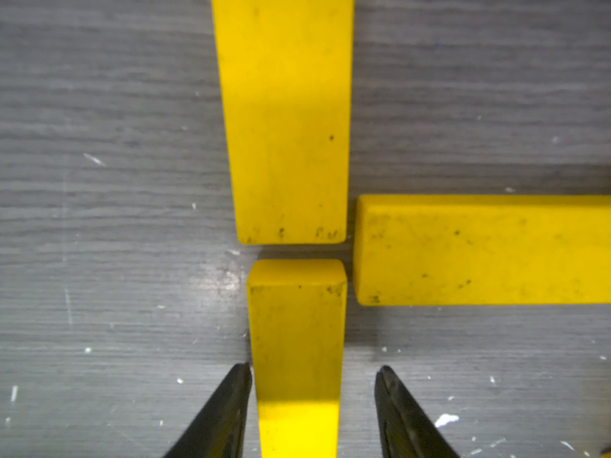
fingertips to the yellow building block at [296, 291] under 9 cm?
Yes.

